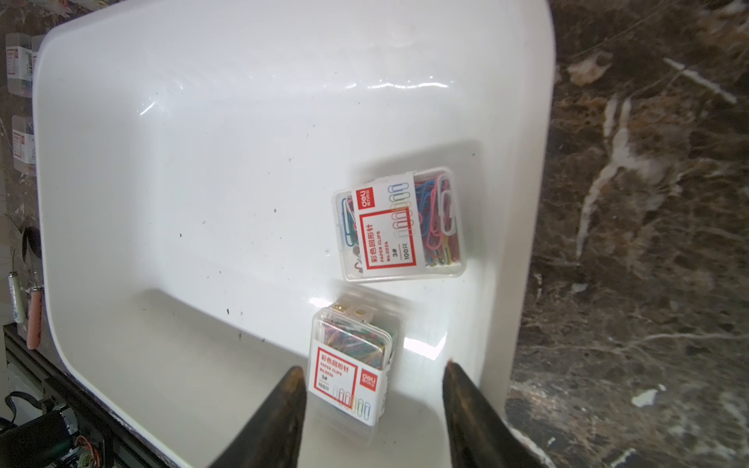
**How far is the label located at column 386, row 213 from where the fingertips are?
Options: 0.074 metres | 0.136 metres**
0.074 metres

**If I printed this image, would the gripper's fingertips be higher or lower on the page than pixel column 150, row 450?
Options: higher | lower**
higher

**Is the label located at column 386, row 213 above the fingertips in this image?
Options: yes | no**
yes

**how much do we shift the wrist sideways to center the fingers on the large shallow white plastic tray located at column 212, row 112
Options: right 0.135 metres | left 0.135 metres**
left 0.135 metres

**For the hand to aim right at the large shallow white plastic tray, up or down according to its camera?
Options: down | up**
up

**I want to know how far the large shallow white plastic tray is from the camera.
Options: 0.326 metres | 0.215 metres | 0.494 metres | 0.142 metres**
0.215 metres

